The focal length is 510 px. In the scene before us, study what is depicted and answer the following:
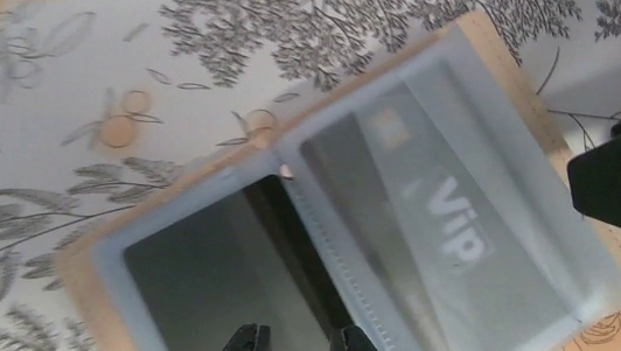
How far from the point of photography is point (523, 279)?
154 millimetres

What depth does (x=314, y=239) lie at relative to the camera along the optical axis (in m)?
0.16

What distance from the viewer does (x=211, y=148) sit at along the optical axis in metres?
0.16

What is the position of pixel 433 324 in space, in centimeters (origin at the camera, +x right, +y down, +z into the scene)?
(3.7, 4.5, 15.3)

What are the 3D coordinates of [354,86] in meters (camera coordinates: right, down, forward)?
(0.014, -0.029, 0.167)

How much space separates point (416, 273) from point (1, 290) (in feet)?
0.43

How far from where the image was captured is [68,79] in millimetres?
162

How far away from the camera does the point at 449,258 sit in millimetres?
156

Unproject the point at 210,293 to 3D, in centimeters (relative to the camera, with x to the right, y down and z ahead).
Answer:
(-3.1, 3.7, 15.7)

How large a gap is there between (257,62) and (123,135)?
50 millimetres

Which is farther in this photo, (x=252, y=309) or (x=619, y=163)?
(x=252, y=309)

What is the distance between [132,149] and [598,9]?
6.45 inches

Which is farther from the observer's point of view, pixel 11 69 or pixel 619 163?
pixel 11 69

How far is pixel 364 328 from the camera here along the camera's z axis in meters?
0.16

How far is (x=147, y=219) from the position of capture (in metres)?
0.16

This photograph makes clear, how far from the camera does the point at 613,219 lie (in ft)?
0.43

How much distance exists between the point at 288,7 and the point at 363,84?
3.6 cm

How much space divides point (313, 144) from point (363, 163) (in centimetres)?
1.8

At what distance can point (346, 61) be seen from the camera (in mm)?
168

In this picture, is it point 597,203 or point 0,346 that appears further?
point 0,346

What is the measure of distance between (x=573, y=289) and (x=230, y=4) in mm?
140
